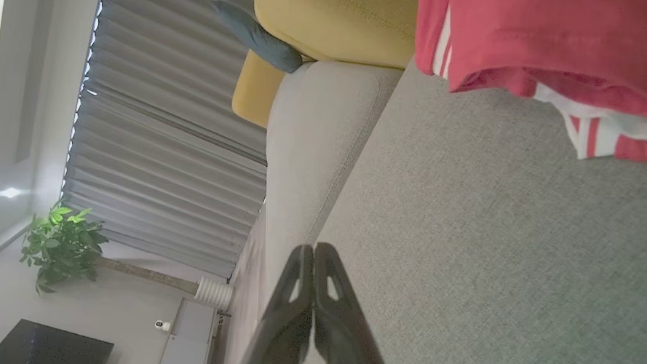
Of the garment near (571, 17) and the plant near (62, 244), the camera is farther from the plant.
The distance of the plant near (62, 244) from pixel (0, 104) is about 127 centimeters.
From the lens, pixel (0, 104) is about 291 centimeters away.
